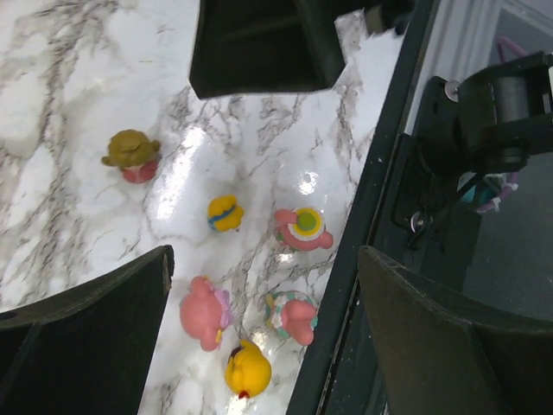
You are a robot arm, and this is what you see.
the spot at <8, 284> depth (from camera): 28.1 centimeters
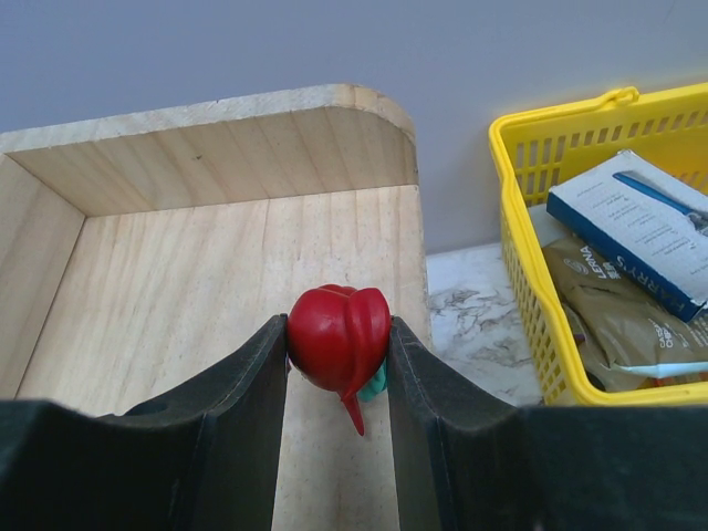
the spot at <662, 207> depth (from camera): 44.0 centimeters
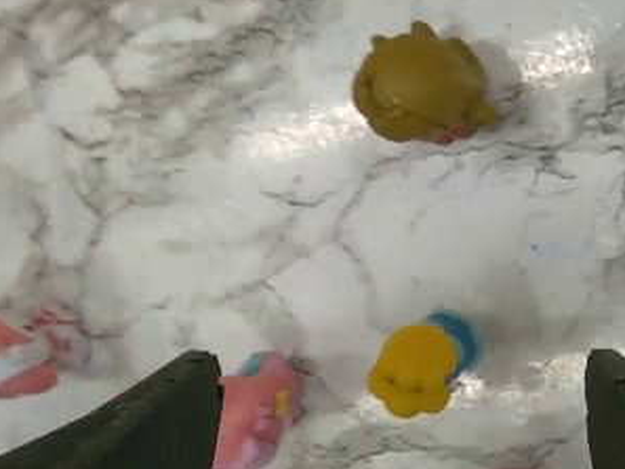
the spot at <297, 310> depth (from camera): 35.3 centimeters
